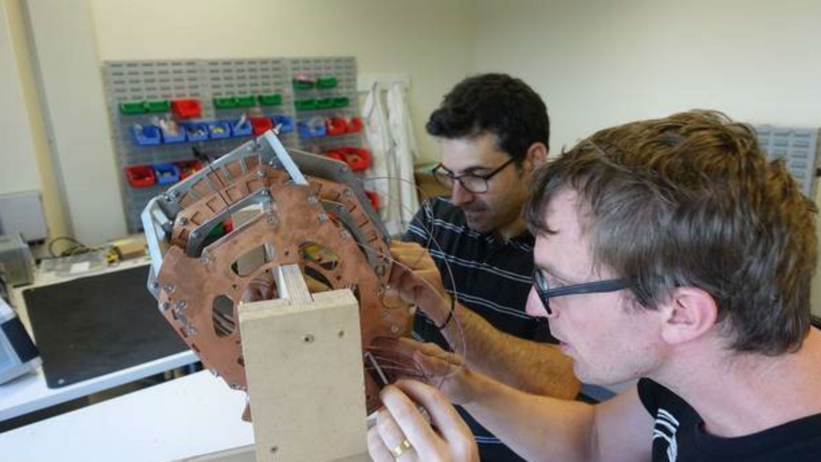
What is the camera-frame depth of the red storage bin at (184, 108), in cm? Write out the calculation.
Edges: (171, 108), (202, 108)
True size across the view ≈ 16.4 cm
Size in pixels = 202 - 171 = 31 px
Focal length ≈ 540 px
Depth = focal length * true size / size in pixels = 540 * 16.4 / 31 = 285.7 cm
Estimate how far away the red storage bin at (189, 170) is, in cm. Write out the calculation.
Edges: (177, 167), (203, 163)
True size across the view ≈ 14.3 cm
Size in pixels = sqrt((203 - 177)^2 + (167 - 163)^2) = 26 px
Depth = focal length * true size / size in pixels = 540 * 14.3 / 26 = 297.0 cm
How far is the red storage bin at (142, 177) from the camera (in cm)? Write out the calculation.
Edges: (125, 176), (156, 176)
True size across the view ≈ 15.9 cm
Size in pixels = 156 - 125 = 31 px
Depth = focal length * true size / size in pixels = 540 * 15.9 / 31 = 277.0 cm
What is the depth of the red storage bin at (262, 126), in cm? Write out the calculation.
Edges: (250, 125), (274, 125)
True size across the view ≈ 13.5 cm
Size in pixels = 274 - 250 = 24 px
Depth = focal length * true size / size in pixels = 540 * 13.5 / 24 = 303.8 cm
